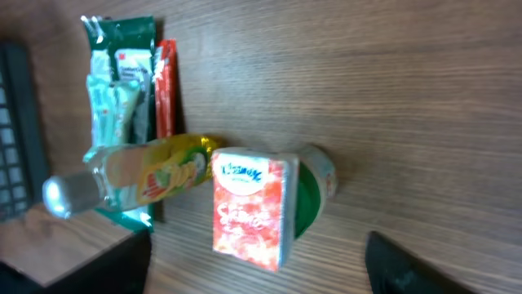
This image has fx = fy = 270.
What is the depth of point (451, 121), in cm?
20.1
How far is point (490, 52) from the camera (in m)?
0.18
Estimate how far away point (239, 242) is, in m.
0.18
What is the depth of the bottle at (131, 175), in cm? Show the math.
True size ≈ 5.4 cm
Edges: (126, 145), (137, 206)
Size in pixels = √((137 − 126)² + (206 − 145)²) = 62 px
Distance = focal length × true size / size in pixels = 270 × 5.4 / 62 = 23.5 cm
